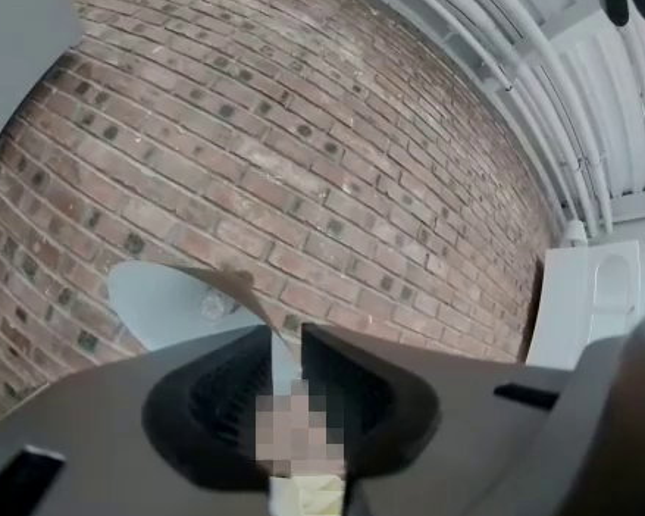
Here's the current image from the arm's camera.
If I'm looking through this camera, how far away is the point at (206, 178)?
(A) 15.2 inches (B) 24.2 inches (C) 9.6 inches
A
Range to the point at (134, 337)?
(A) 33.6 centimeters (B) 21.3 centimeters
A
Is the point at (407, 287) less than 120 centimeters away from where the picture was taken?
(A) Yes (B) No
A
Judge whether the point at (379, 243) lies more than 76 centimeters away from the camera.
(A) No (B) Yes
A
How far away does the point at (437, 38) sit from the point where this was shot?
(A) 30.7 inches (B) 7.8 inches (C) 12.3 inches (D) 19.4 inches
A
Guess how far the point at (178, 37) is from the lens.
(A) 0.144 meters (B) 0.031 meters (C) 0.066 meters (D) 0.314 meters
D
